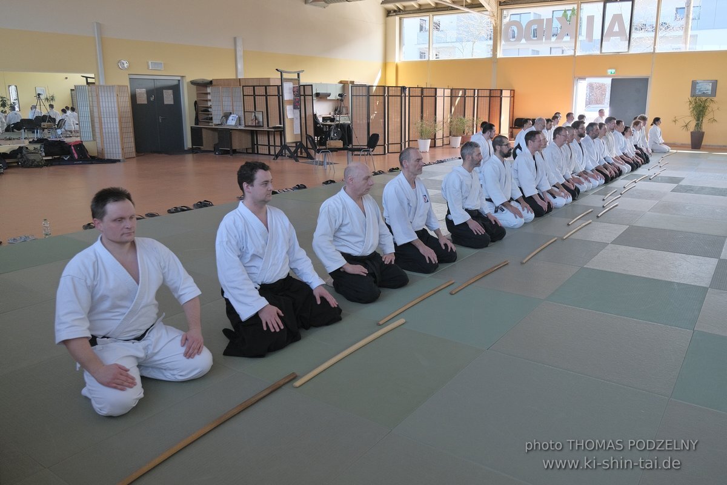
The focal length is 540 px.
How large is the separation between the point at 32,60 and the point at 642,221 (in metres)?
14.3

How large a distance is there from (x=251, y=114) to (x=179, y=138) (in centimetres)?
311

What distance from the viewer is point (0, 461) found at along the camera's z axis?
8.42 ft

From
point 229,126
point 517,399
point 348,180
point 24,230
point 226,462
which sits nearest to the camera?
point 226,462

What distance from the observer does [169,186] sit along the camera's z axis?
35.0 feet

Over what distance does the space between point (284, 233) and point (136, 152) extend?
14611 mm

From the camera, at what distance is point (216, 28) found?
17.6 m

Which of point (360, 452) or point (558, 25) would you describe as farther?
point (558, 25)

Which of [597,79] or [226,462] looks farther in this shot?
[597,79]

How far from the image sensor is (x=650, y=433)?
2.73m

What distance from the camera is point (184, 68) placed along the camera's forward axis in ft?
56.0

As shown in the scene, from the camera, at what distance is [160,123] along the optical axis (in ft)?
56.1

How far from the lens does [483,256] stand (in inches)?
234

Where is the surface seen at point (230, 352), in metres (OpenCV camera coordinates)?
(-0.89, 0.74, 3.59)

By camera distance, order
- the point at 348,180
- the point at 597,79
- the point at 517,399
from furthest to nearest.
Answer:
the point at 597,79, the point at 348,180, the point at 517,399

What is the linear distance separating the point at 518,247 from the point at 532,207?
176 cm

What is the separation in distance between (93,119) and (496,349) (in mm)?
14390

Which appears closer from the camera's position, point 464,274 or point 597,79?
point 464,274

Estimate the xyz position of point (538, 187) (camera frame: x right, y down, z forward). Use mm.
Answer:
(2684, -839, 8219)

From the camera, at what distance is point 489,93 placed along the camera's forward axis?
71.1ft

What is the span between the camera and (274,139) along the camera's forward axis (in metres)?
16.2

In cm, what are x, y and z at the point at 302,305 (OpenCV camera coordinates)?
(-45, 46, 394)

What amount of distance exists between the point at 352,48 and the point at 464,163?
18667 mm
